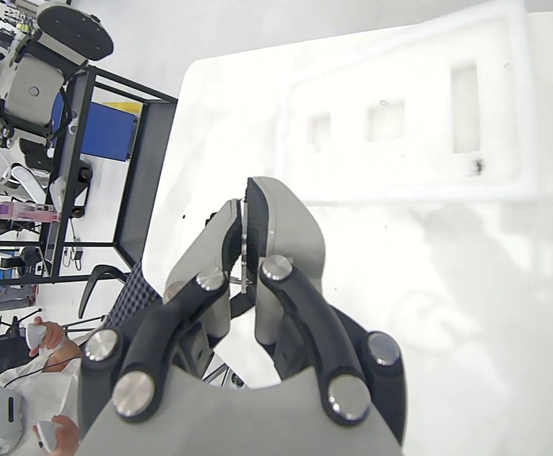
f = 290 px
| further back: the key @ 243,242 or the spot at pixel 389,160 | the spot at pixel 389,160 |
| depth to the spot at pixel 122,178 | 213.2 centimetres |
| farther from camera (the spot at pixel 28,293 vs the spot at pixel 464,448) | the spot at pixel 28,293 |
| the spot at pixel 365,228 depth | 40.0 centimetres |
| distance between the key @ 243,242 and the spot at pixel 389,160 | 28.9 centimetres |
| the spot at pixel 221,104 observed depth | 59.4 centimetres |
